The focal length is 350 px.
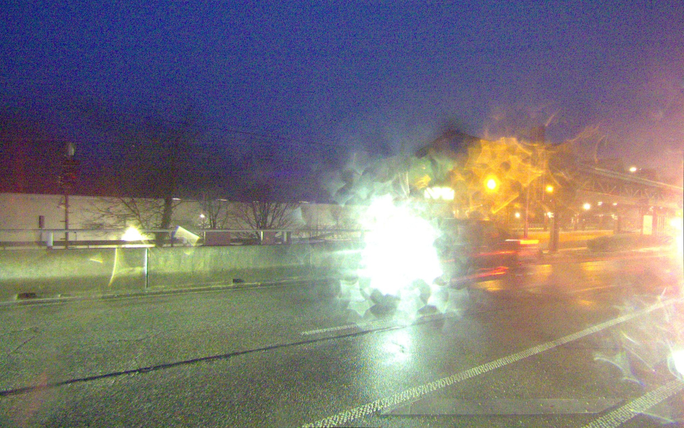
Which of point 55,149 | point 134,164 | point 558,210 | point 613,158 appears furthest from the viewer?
point 613,158

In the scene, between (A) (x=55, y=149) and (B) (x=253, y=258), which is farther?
(A) (x=55, y=149)

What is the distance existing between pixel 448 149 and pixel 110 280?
2487cm

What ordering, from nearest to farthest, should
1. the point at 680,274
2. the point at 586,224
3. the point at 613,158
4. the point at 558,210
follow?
the point at 680,274 < the point at 558,210 < the point at 613,158 < the point at 586,224

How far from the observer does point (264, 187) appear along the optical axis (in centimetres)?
2886

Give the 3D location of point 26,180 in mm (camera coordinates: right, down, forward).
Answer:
(-31600, -3420, 34899)

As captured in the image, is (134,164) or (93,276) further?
(134,164)

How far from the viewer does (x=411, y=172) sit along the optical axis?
27.3 m

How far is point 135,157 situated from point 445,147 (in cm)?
2244

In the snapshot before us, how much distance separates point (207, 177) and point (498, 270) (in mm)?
24579

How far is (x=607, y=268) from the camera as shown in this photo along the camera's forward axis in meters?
11.0

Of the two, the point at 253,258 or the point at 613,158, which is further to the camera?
the point at 613,158

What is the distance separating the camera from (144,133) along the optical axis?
25.3 meters

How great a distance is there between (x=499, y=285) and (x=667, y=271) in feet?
22.2

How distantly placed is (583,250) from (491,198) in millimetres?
22699

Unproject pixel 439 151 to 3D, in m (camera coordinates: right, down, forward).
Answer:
(7.35, -4.84, 27.24)

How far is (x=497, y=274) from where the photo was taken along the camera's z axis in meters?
7.58

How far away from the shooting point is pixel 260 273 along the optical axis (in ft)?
26.1

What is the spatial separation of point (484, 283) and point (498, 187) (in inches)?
326

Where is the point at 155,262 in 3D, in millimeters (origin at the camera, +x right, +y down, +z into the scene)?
(-3768, 882, 6989)

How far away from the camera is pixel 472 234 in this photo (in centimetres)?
740

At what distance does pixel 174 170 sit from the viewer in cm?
2835

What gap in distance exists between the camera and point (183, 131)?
26.6 m
